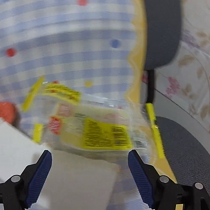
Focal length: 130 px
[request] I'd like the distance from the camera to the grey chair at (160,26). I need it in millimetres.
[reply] 186 millimetres, roughly.
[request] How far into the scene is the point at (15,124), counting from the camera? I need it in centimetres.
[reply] Around 20.0 centimetres.
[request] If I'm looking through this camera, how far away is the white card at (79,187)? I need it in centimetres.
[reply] Depth: 13.5 centimetres.
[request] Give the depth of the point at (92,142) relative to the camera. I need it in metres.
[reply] I'd say 0.170 metres.
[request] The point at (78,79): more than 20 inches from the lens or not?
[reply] No
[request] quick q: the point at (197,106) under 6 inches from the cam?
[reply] No
